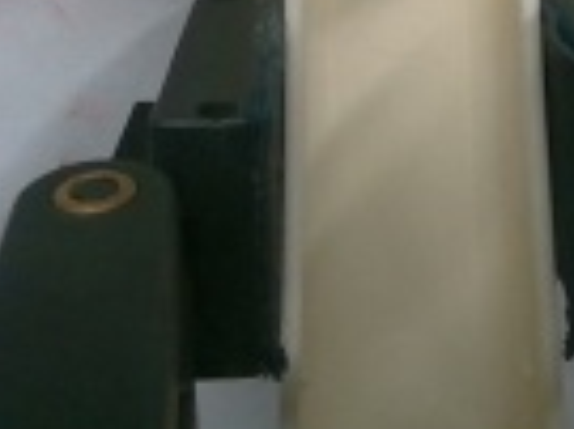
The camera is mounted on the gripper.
**Question:** What's the z-distance of the spot at pixel (542,163) from the camera (centimetres)?
**Answer:** approx. 8.5 centimetres

**Question:** The spot at pixel (176,146) — depth (centimetres)?
**Answer:** approx. 6.8 centimetres

**Question:** Say how far the spot at pixel (542,163) is from the spot at pixel (244,414). Use centimetres.
**Answer:** approx. 4.8 centimetres

**Question:** Quick sanity check: the spot at pixel (448,278) more than 20 centimetres out from the camera?
**Answer:** no

**Question:** depth of the spot at pixel (244,414)
Use centimetres.
**Answer:** approx. 11.2 centimetres

**Question:** what is distance of the spot at pixel (537,252) to the camera
Use centimetres.
**Answer:** approx. 8.9 centimetres

